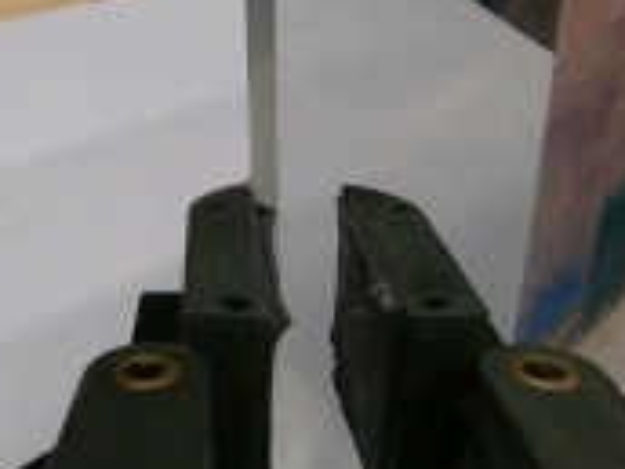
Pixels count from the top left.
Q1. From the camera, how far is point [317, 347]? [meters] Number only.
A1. 0.106

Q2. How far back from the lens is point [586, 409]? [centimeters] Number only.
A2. 7.1

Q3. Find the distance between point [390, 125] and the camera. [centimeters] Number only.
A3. 10.7

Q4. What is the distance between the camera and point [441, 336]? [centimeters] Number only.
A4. 8.2

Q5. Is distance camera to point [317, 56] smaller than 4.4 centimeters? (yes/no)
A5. No.

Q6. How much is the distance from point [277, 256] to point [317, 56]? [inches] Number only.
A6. 1.0

